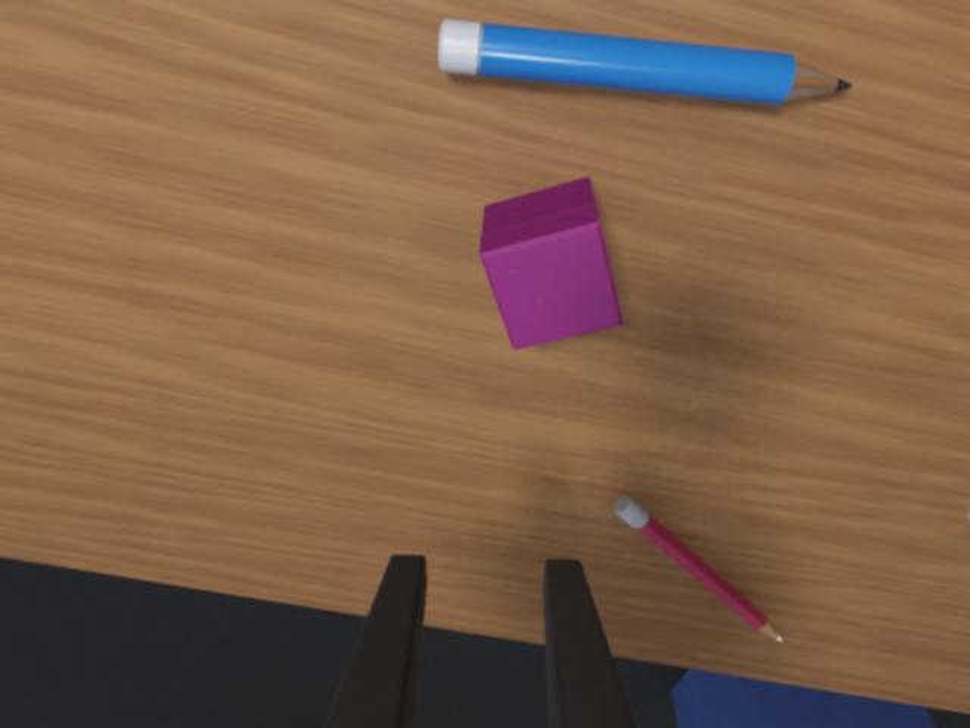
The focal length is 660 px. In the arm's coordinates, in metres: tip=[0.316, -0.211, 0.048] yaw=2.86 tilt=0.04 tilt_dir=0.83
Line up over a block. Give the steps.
Block: at (549, 264)
Where the gripper would land: (500, 261)
Offset right in the picture ≈ 0.014 m
Offset up in the picture ≈ 0.017 m
Picture right, in the arm's axes = (cos(yaw), sin(yaw)) = (cos(2.86), sin(2.86)) = (-0.961, 0.278)
Picture up, in the arm's axes = (-sin(yaw), cos(yaw)) = (-0.278, -0.961)
Move = offset right × picture right + offset up × picture up = 0.014 × (-0.961, 0.278) + 0.017 × (-0.278, -0.961) = (-0.018, -0.012) m
New position = tip + move = (0.316, -0.211) + (-0.018, -0.012) = (0.298, -0.223) m
Distance to move = √((-0.018)² + (-0.012)²) = 0.022 m
Lined up before moving (within 0.02 m)? 0.022 ≥ 0.02, so no
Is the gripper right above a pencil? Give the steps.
Pencil: at (691, 563)
Where the gripper would land: (500, 261)
Offset right in the picture ≈ 0.087 m
Offset up in the picture ≈ -0.137 m
Picture right, in the arm's axes = (cos(yaw), sin(yaw)) = (cos(2.86), sin(2.86)) = (-0.961, 0.278)
Picture up, in the arm's axes = (-sin(yaw), cos(yaw)) = (-0.278, -0.961)
Move = offset right × picture right + offset up × picture up = 0.087 × (-0.961, 0.278) + (-0.137) × (-0.278, -0.961) = (-0.046, 0.156) m
New position = tip + move = (0.316, -0.211) + (-0.046, 0.156) = (0.270, -0.055) m
Distance to move = √((-0.046)² + 0.156²) = 0.163 m
Lined up (within 0.02 m)? 0.163 ≥ 0.02, so no
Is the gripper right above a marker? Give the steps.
Marker: at (629, 62)
Where the gripper would land: (500, 261)
Offset right in the picture ≈ 0.031 m
Offset up in the picture ≈ 0.063 m
Picture right, in the arm's axes = (cos(yaw), sin(yaw)) = (cos(2.86), sin(2.86)) = (-0.961, 0.278)
Picture up, in the arm's axes = (-sin(yaw), cos(yaw)) = (-0.278, -0.961)
Move = offset right × picture right + offset up × picture up = 0.031 × (-0.961, 0.278) + 0.063 × (-0.278, -0.961) = (-0.047, -0.052) m
New position = tip + move = (0.316, -0.211) + (-0.047, -0.052) = (0.269, -0.263) m
Distance to move = √((-0.047)² + (-0.052)²) = 0.070 m
Lined up (within 0.02 m)? 0.070 ≥ 0.02, so no
